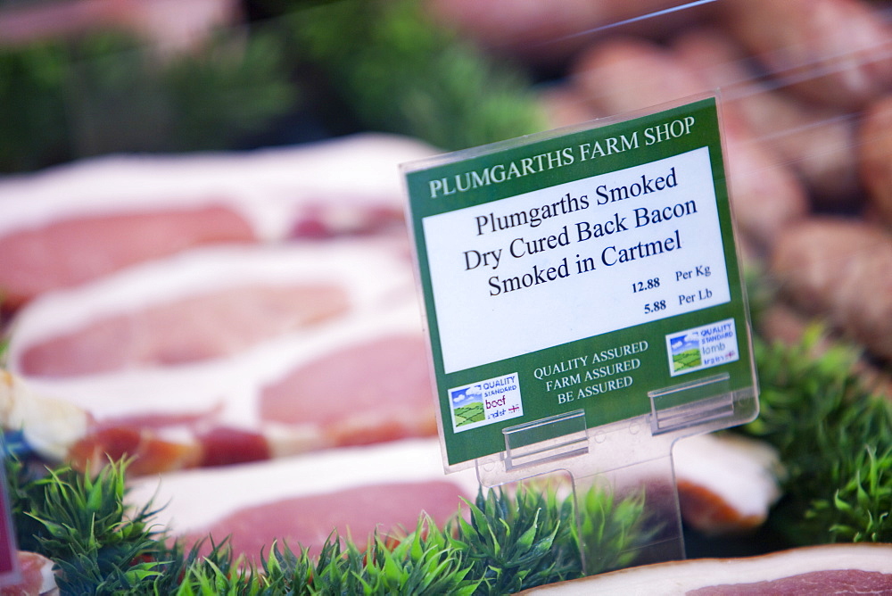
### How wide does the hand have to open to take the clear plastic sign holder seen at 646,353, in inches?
4

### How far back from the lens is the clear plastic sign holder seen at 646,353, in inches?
12

